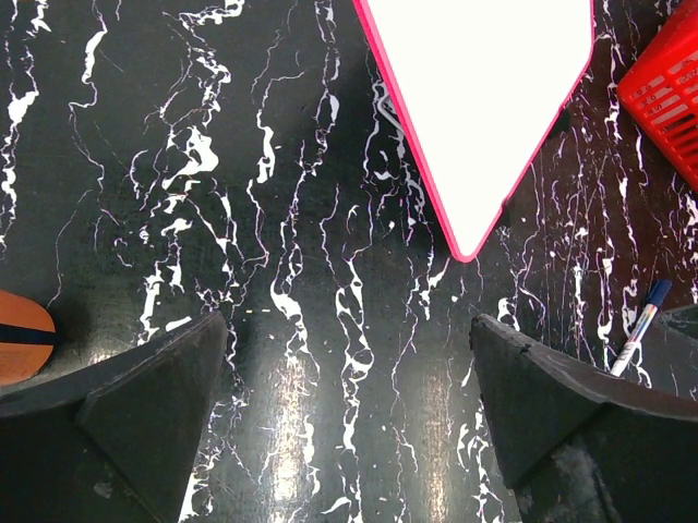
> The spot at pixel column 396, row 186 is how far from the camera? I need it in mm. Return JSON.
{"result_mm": 399}
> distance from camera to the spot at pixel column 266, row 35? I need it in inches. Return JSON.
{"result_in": 15.1}
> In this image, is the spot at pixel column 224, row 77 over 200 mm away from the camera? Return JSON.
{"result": true}
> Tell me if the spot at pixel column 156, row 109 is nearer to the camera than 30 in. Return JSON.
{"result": true}
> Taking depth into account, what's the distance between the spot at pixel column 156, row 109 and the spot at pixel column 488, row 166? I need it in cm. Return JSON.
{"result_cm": 27.7}
